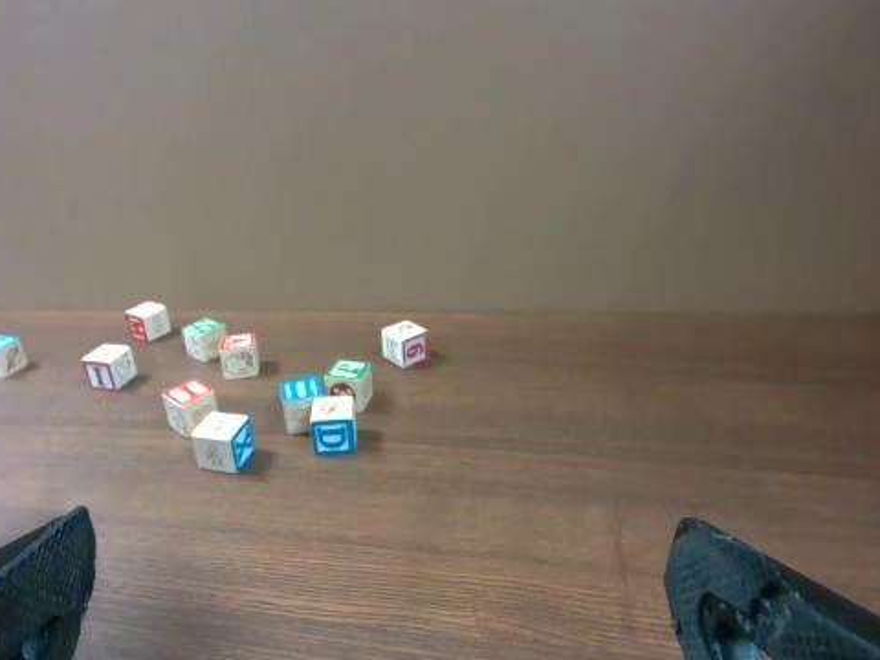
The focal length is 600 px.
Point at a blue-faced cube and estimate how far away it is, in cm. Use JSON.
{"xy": [303, 387], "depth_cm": 44.0}
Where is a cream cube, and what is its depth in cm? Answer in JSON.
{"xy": [112, 369], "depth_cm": 51.6}
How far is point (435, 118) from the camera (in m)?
0.555
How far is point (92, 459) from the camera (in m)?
0.430
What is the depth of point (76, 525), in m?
0.090
